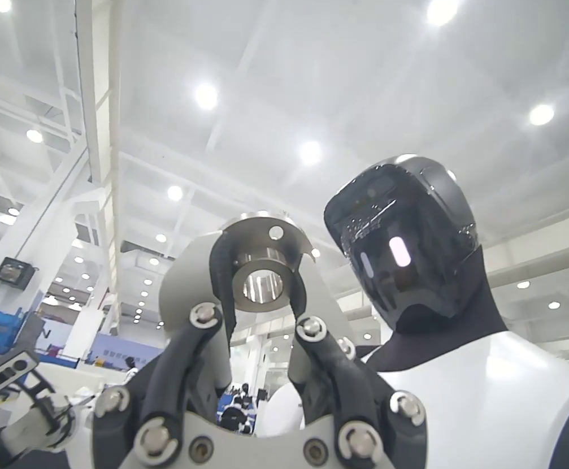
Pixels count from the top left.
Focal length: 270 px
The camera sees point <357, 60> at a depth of 167.5 in.
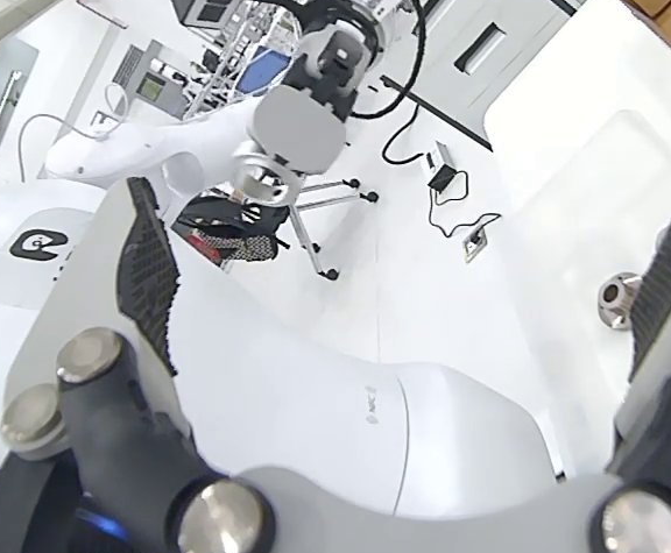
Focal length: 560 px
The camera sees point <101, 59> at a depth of 239.4 in.
